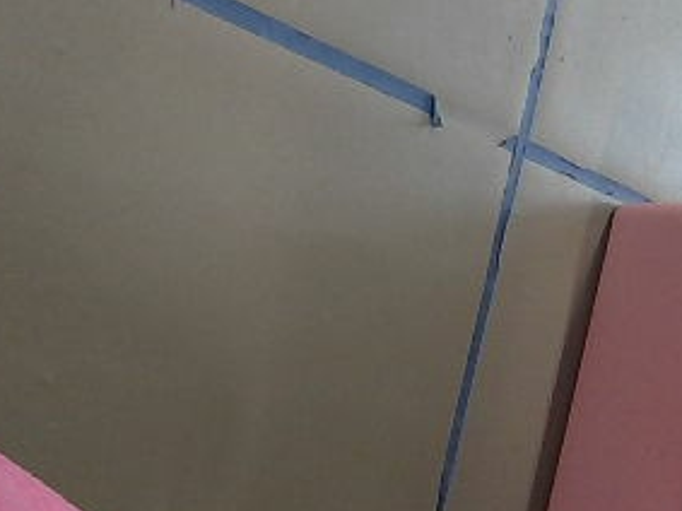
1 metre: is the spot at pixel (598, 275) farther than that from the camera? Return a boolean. false
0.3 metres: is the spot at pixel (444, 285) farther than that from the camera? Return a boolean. true
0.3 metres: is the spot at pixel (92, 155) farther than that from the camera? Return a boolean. true
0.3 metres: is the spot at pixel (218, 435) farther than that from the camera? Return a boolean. true
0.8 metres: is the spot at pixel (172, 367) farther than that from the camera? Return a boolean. false
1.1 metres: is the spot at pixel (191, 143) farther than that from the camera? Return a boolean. false
